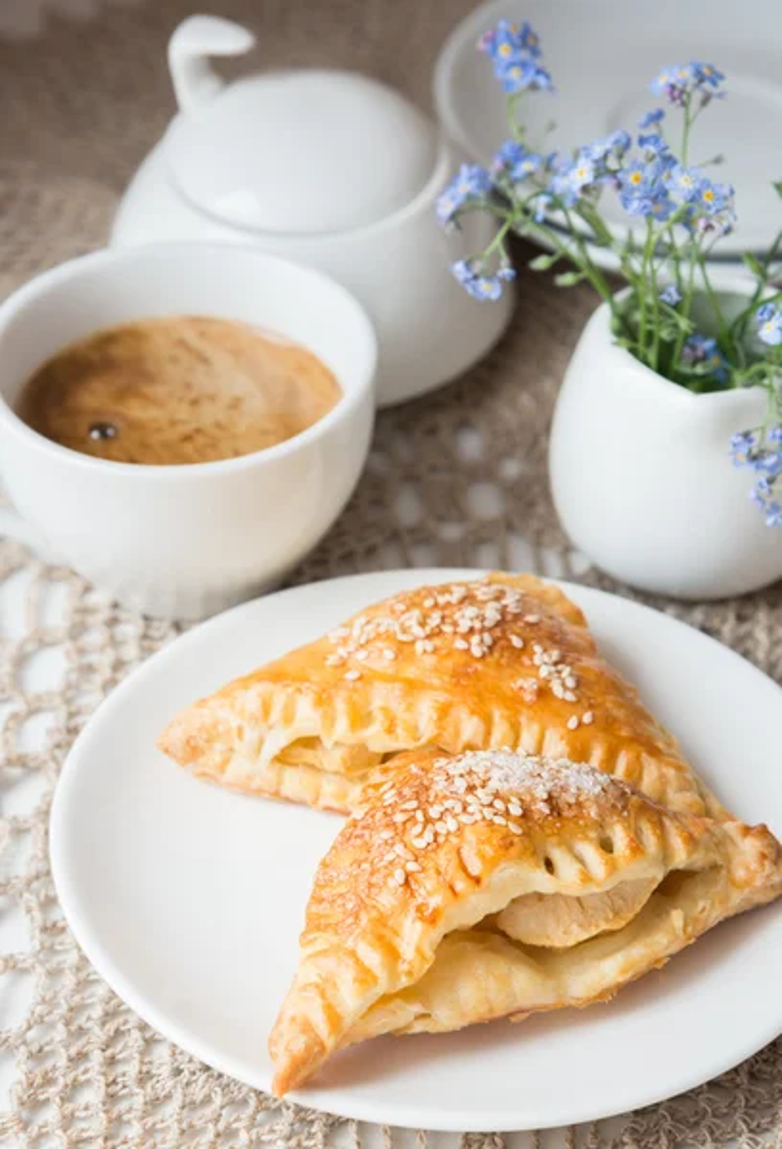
Prompt: Depth of the sugar bowl lid near (290, 140) from the viewer? (in cm)
Response: Roughly 65.6 cm.

Prompt: How far does the baked pastry triangle near (432, 698) lie from the point of view of this shot? (in cm)
Response: 55.3 cm, roughly.

Prompt: How far is the white ceramic sugar bowl near (319, 196) from where the picture was taken? (in cm)
Response: It's about 65.4 cm away.

Prompt: is point (374, 171) behind point (413, 60) depth-wise
Answer yes or no.
Response: No

